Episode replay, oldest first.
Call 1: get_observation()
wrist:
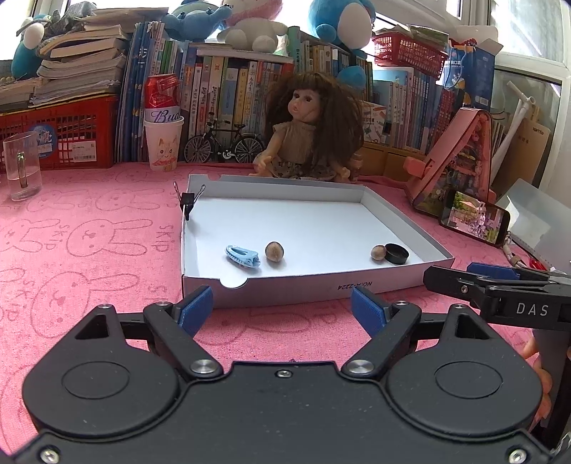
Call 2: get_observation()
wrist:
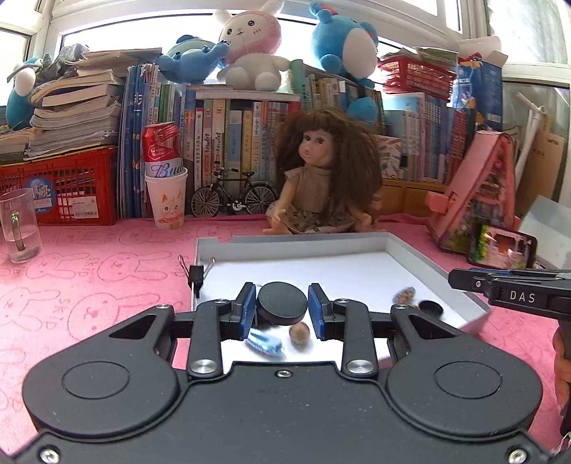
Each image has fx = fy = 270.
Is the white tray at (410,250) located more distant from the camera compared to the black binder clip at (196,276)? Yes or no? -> yes
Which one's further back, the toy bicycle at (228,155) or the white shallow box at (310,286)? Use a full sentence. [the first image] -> Between the toy bicycle at (228,155) and the white shallow box at (310,286), the one lying at greater depth is the toy bicycle.
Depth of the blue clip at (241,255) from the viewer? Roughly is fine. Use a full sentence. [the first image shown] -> The estimated depth of the blue clip at (241,255) from the camera is 10 inches.
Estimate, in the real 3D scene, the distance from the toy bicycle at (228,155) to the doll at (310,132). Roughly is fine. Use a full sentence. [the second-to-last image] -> The actual distance between the toy bicycle at (228,155) and the doll at (310,132) is close to 7 inches.
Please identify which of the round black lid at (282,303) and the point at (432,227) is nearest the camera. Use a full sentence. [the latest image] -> The nearer to the camera, of the round black lid at (282,303) and the point at (432,227), is the round black lid at (282,303).
